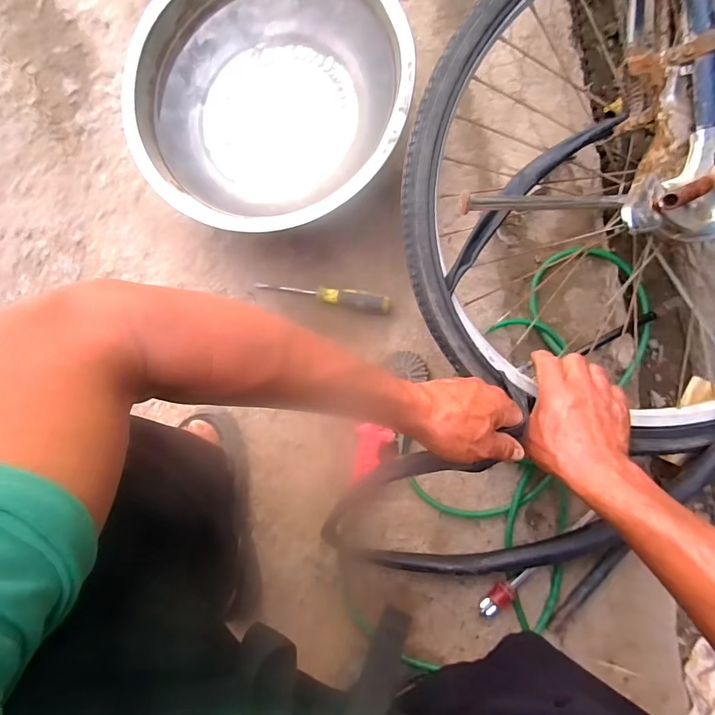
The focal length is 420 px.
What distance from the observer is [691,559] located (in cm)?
31.2

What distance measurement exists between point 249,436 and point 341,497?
6.31 inches

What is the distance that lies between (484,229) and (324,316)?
237mm

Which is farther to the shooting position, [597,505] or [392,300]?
[392,300]

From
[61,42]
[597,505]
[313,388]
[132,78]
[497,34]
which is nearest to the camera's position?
[313,388]

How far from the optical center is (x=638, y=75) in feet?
1.33

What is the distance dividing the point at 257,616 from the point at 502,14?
78.5 cm

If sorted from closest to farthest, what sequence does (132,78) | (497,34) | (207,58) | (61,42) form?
(497,34)
(132,78)
(207,58)
(61,42)

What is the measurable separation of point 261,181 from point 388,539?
53.4 centimetres

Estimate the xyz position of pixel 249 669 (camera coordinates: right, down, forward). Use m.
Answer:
(-0.083, 0.237, 0.318)

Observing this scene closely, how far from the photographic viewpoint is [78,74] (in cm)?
68.0

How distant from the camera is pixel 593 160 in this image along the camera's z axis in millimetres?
582

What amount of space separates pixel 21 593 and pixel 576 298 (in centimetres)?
62.9

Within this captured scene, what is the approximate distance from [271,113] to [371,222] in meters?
0.23

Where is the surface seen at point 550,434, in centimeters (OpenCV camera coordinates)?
(18.6, 7.5, 42.1)

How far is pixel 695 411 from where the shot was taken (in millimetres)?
494

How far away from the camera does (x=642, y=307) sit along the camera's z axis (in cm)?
56.5

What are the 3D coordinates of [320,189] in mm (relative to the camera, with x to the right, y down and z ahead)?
(-55, -237, 594)

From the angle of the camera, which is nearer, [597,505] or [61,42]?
[597,505]

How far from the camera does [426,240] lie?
0.46 meters

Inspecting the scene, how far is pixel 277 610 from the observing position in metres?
0.60

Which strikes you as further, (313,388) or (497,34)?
(497,34)

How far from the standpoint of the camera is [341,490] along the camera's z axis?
1.901ft
